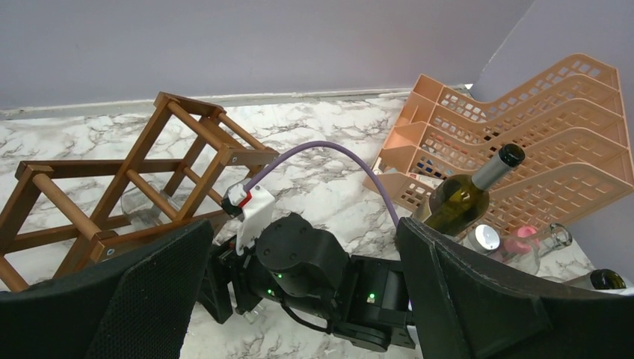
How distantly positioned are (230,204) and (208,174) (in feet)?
0.185

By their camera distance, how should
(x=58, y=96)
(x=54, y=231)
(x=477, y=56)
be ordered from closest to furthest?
(x=54, y=231), (x=58, y=96), (x=477, y=56)

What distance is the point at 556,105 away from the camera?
1.983 feet

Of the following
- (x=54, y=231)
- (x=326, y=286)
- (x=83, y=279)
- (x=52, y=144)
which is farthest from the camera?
(x=52, y=144)

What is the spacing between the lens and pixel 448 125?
768 mm

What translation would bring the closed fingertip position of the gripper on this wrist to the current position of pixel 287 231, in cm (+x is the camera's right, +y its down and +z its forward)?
(-2.3, 2.5, 15.0)

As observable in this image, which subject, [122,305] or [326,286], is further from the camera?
[326,286]

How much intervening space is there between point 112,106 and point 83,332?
72.4 cm

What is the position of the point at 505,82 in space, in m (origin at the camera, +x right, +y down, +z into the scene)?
(0.515, -0.281, 0.893)

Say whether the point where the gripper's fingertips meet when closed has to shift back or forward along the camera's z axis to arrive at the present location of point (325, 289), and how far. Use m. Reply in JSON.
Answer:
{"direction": "forward", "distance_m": 0.154}

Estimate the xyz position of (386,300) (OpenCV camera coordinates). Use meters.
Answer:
(0.062, 0.110, 0.304)

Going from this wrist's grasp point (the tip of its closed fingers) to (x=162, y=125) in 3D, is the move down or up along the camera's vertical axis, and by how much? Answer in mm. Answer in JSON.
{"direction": "up", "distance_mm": 92}

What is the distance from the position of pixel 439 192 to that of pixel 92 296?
0.472m

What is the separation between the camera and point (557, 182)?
1.555 ft

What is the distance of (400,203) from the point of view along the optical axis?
0.664 meters

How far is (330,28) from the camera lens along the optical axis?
26.45 inches

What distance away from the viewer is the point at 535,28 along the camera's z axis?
2.598ft

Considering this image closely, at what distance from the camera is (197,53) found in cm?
63.1

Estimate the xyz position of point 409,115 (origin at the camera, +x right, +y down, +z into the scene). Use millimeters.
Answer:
(211, -161, 765)

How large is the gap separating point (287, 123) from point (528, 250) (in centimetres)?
52.9

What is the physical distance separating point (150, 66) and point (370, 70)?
19.49 inches

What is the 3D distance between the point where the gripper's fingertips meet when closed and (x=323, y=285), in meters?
0.167

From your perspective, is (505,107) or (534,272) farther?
(505,107)

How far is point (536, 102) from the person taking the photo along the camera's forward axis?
0.631 meters

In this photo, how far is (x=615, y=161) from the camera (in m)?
0.479

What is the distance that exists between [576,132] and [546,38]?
42.5 cm

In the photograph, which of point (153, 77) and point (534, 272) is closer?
point (534, 272)
